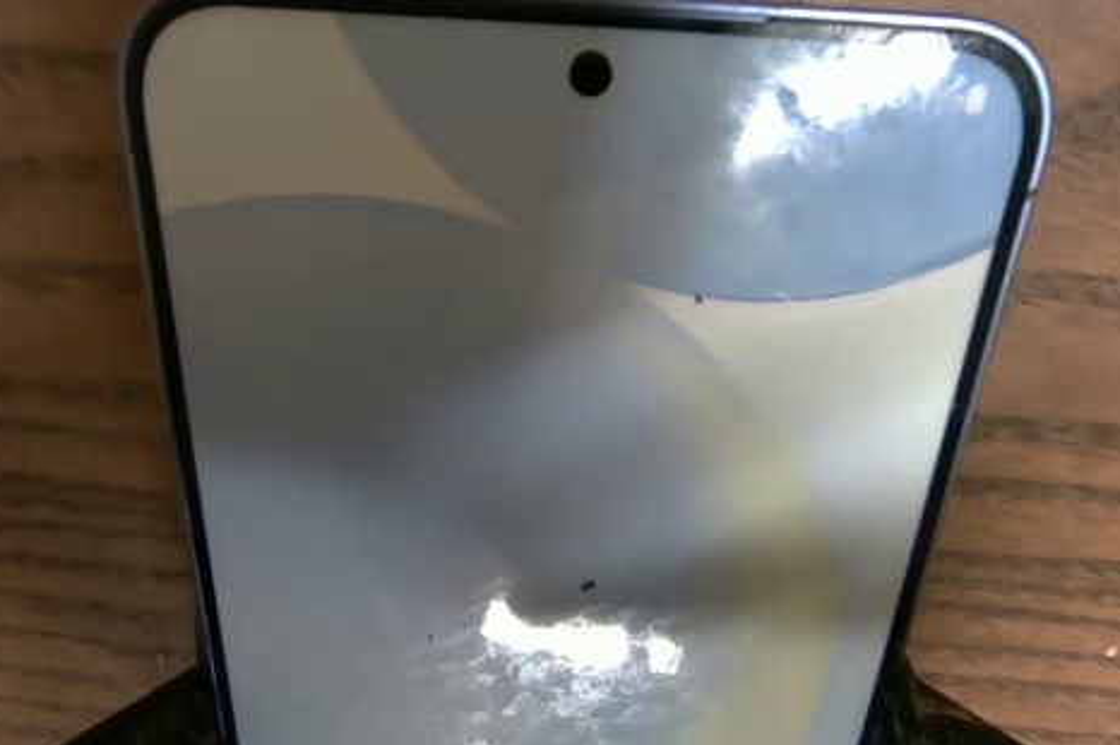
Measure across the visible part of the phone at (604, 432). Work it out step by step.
Real size ≈ 7.4 cm
Opposite edges: (176, 432), (962, 432)
Apparent size = 962 - 176 = 786 px
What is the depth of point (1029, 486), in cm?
8.6
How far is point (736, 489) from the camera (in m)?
0.074
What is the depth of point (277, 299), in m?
0.067
